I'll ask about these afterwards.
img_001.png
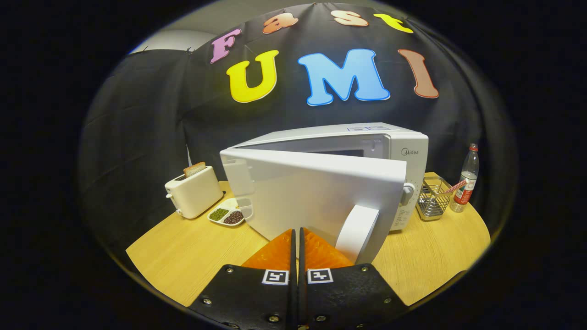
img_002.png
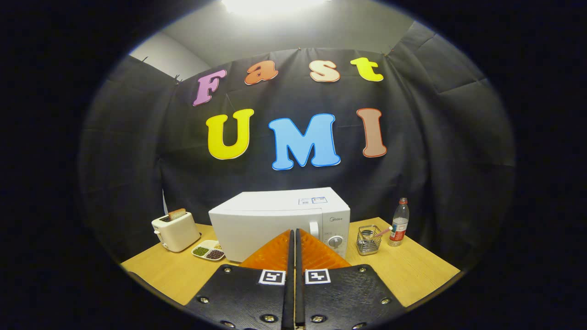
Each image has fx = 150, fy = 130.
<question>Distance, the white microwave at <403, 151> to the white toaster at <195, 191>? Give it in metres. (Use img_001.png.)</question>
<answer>0.602</answer>
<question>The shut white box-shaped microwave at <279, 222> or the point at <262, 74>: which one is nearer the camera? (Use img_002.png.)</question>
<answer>shut white box-shaped microwave at <279, 222></answer>
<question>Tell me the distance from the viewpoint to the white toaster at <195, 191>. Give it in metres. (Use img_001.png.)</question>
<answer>0.447</answer>
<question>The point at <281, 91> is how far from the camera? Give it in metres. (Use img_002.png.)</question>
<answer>0.726</answer>
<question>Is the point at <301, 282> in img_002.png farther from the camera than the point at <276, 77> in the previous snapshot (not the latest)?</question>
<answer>No.</answer>
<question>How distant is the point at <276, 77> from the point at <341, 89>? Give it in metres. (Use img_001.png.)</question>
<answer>0.300</answer>
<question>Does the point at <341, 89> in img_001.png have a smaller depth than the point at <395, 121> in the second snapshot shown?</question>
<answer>Yes.</answer>
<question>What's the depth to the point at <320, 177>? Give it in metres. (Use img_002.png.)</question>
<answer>0.723</answer>
